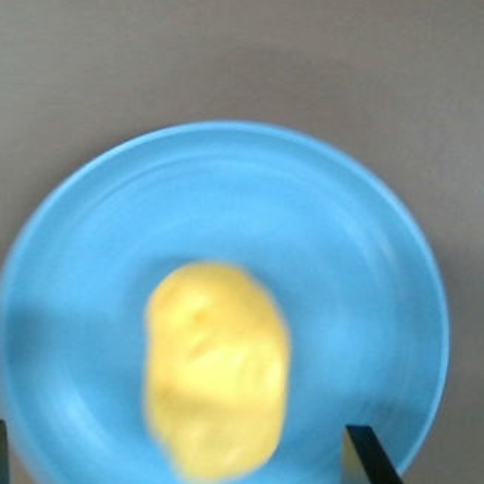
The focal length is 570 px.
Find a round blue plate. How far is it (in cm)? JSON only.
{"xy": [267, 199], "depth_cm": 26.0}
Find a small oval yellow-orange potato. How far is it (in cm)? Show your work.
Location: (218, 331)
Edges: (215, 483), (219, 264)
Size in pixels = √((219 - 215)² + (483 - 264)²) = 219 px
Physical size ≈ 9.1 cm
Distance from the camera = focal length × physical size / size in pixels = 570 × 9.1 / 219 = 23.7 cm
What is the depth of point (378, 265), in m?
0.260
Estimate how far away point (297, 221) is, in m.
0.261
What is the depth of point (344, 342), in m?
0.266
